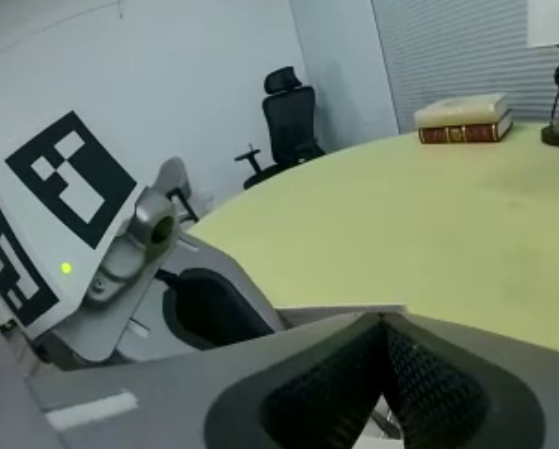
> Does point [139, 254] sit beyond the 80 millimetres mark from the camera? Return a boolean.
true
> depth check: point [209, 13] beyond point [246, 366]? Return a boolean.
true
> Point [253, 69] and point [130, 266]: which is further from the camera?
point [253, 69]
